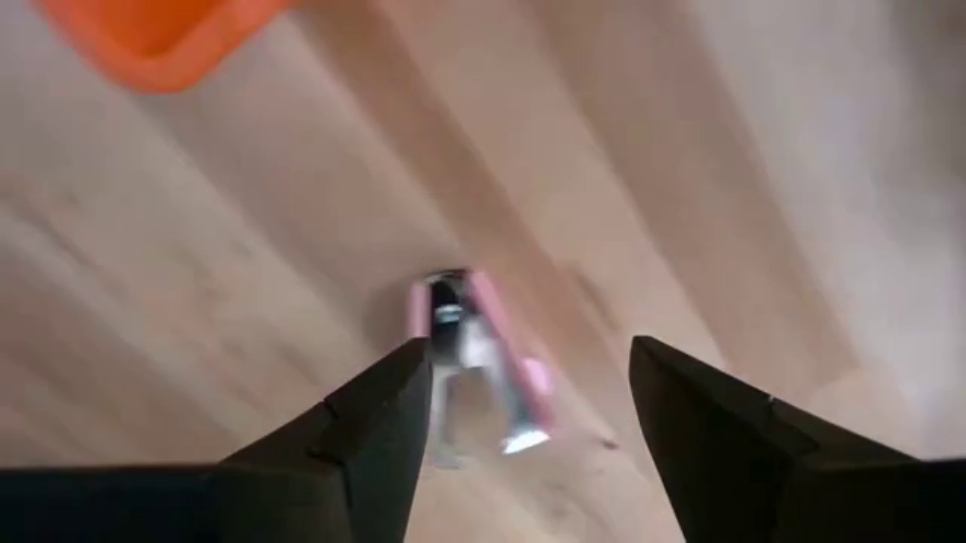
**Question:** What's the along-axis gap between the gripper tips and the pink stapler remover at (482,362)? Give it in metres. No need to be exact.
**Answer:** 0.02 m

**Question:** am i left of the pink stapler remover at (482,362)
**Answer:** no

